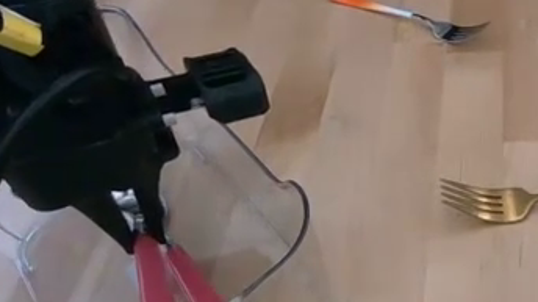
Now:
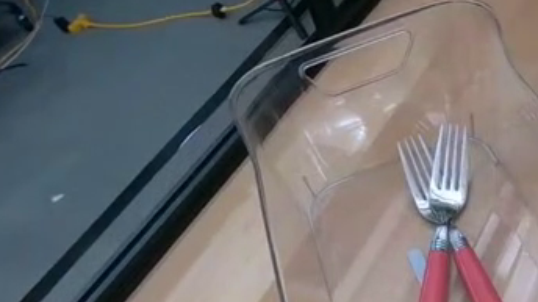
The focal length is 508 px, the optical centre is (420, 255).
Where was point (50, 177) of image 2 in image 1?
out of view
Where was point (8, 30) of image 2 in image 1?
out of view
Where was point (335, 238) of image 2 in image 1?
[49, 276]
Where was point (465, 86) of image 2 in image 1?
hidden
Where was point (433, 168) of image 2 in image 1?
hidden
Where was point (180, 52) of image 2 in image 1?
out of view
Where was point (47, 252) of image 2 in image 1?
out of view
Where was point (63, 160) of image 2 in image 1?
out of view
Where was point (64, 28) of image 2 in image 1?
out of view
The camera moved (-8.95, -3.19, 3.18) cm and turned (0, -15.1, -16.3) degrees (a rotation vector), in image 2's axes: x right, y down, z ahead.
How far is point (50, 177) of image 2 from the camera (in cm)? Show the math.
In image 1: out of view, so can't triangulate
Estimated depth: about 189.7 cm
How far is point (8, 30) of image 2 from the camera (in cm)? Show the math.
In image 1: out of view, so can't triangulate
Estimated depth: about 266.1 cm
